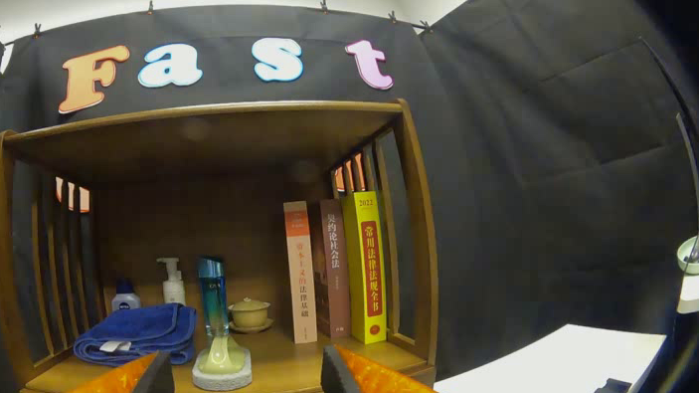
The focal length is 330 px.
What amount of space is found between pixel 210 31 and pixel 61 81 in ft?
2.30

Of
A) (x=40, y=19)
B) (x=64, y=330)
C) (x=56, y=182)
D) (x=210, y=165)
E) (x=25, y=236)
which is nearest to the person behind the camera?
(x=64, y=330)

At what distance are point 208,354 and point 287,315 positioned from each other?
0.34m

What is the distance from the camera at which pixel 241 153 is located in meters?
0.55

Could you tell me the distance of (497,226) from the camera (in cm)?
126.2

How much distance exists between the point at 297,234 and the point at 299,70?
37.90 inches

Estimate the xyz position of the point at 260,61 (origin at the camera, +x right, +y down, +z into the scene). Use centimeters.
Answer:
(-32.0, -64.4, 119.8)

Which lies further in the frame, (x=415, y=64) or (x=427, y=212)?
(x=415, y=64)

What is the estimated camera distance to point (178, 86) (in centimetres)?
104.6

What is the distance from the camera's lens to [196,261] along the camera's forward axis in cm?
64.8

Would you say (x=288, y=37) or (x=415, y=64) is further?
(x=415, y=64)

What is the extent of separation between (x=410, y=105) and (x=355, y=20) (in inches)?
25.69

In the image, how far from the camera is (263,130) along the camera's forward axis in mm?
466

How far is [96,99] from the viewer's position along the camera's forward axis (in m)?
0.92

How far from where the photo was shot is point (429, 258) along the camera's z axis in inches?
16.22

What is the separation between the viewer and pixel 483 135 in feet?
4.43

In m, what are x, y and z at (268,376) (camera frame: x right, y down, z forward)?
(-0.092, 0.281, 0.371)

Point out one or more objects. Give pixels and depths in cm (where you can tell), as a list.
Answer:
- countertop [285, 364]: 42.0 cm
- folded blue towel [136, 333]: 38.5 cm
- small bottle [125, 295]: 53.4 cm
- wooden cabinet [410, 254]
- tall teal bottle [214, 308]: 59.4 cm
- white table [554, 383]
